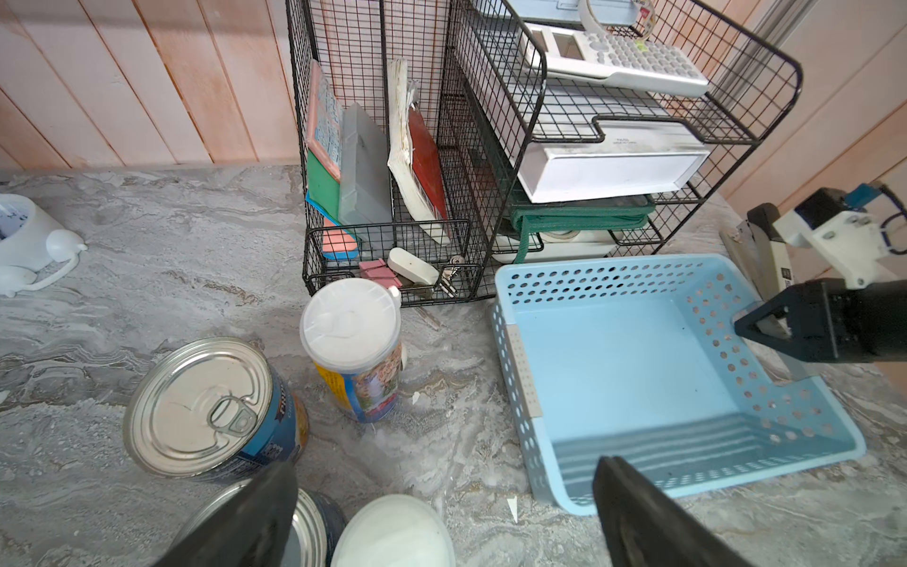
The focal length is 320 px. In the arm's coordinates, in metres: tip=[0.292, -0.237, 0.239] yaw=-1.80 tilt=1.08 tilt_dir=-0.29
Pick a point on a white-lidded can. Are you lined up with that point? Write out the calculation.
White-lidded can: at (393, 535)
Going straight down, the gripper lands at: (422, 496)
Offset right in the image ≈ -0.016 m
Offset up in the image ≈ -0.017 m
Image right, in the arm's axes = (cos(yaw), sin(yaw)) = (cos(-1.80), sin(-1.80)) = (-0.227, -0.974)
Image up, in the arm's axes = (-sin(yaw), cos(yaw)) = (0.974, -0.227)
Move = offset right × image right + offset up × image up = -0.016 × (-0.227, -0.974) + (-0.017) × (0.974, -0.227) = (-0.013, 0.019) m
Target = tip + move = (0.292, -0.237) + (-0.013, 0.019) = (0.279, -0.218) m
Length of the move = √((-0.013)² + 0.019²) = 0.023 m
Lined up (within 0.02 m)? 0.023 ≥ 0.02, so no
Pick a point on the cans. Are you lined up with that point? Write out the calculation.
Cans: at (197, 407)
Going straight down, the gripper lands at: (422, 496)
Offset right in the image ≈ -0.151 m
Offset up in the image ≈ 0.047 m
Image right, in the arm's axes = (cos(yaw), sin(yaw)) = (cos(-1.80), sin(-1.80)) = (-0.227, -0.974)
Image up, in the arm's axes = (-sin(yaw), cos(yaw)) = (0.974, -0.227)
Move = offset right × image right + offset up × image up = -0.151 × (-0.227, -0.974) + 0.047 × (0.974, -0.227) = (0.080, 0.136) m
Target = tip + move = (0.292, -0.237) + (0.080, 0.136) = (0.372, -0.101) m
Length of the move = √(0.080² + 0.136²) = 0.158 m
Lined up (within 0.02 m)? 0.158 ≥ 0.02, so no
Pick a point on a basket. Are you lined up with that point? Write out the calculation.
Basket: at (612, 353)
Going straight down, the gripper lands at: (422, 496)
Offset right in the image ≈ 0.230 m
Offset up in the image ≈ 0.145 m
Image right, in the arm's axes = (cos(yaw), sin(yaw)) = (cos(-1.80), sin(-1.80)) = (-0.227, -0.974)
Image up, in the arm's axes = (-sin(yaw), cos(yaw)) = (0.974, -0.227)
Move = offset right × image right + offset up × image up = 0.230 × (-0.227, -0.974) + 0.145 × (0.974, -0.227) = (0.089, -0.257) m
Target = tip + move = (0.292, -0.237) + (0.089, -0.257) = (0.381, -0.494) m
Length of the move = √(0.089² + (-0.257)²) = 0.272 m
Lined up (within 0.02 m)? 0.272 ≥ 0.02, so no
